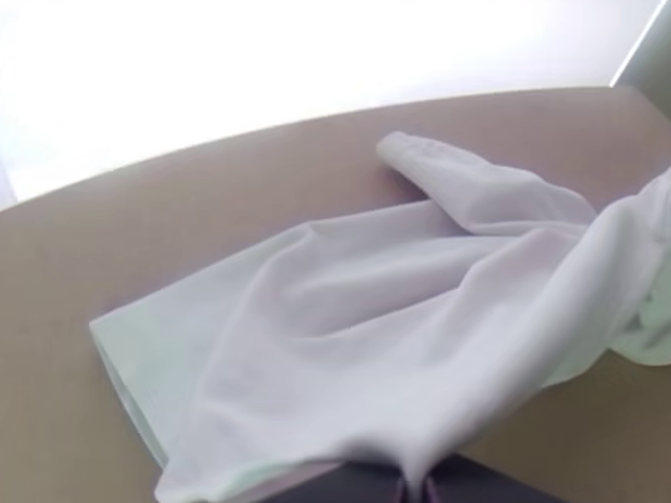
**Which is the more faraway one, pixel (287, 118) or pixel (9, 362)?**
pixel (287, 118)

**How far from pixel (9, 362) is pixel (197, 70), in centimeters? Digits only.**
48.5

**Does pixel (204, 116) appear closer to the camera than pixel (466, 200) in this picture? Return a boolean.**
False

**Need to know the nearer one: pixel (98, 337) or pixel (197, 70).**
pixel (98, 337)

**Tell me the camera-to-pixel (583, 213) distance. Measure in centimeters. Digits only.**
46.4

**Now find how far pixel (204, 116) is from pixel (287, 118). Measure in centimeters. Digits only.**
14.1

